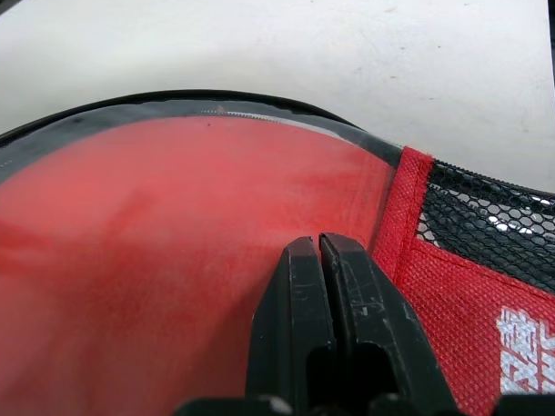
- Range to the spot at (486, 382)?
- 8.8 centimeters
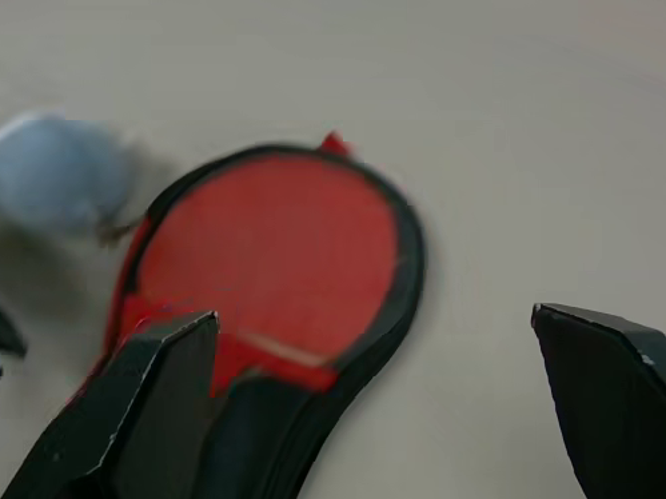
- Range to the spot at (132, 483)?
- 6.0 centimeters
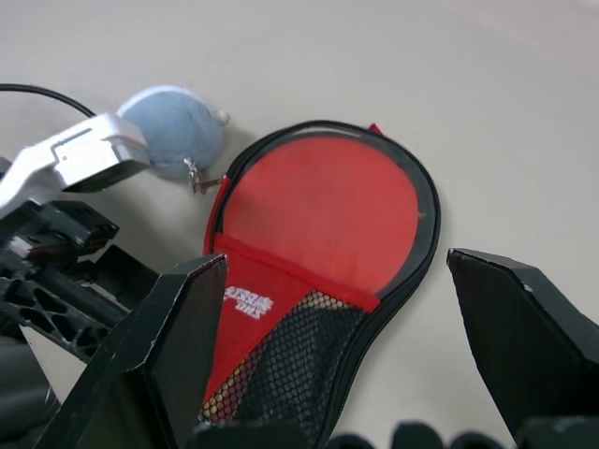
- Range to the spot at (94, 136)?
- 18.0 centimeters
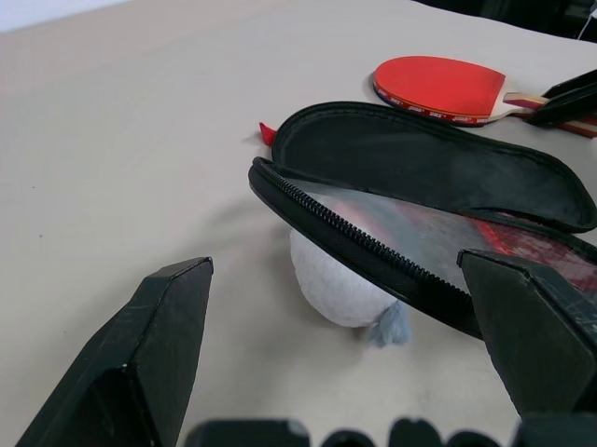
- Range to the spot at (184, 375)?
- 8.0 centimeters
